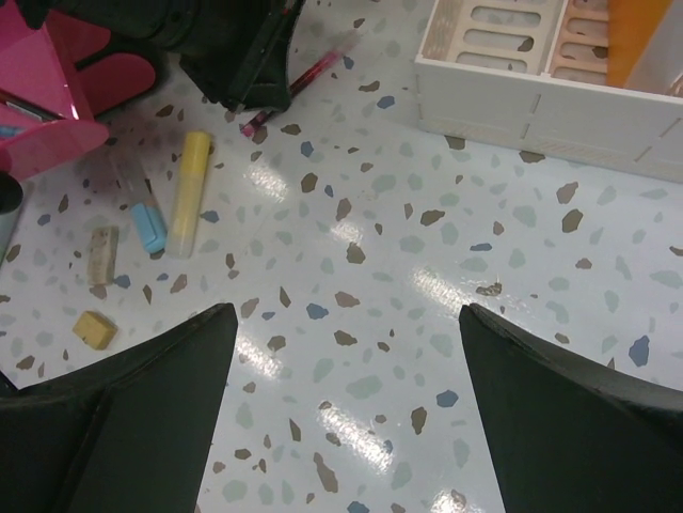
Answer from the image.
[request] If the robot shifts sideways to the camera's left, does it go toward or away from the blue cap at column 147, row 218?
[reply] Toward
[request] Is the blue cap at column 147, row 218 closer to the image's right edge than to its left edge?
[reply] No
